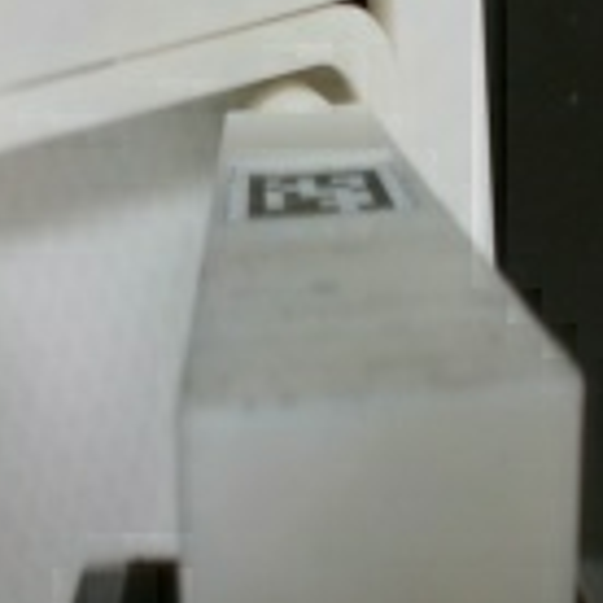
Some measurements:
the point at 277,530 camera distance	6.1cm
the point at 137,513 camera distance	19.1cm
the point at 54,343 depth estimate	18.1cm
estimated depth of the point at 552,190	19.3cm
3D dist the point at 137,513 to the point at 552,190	12.6cm
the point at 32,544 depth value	18.8cm
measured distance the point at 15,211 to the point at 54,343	2.1cm
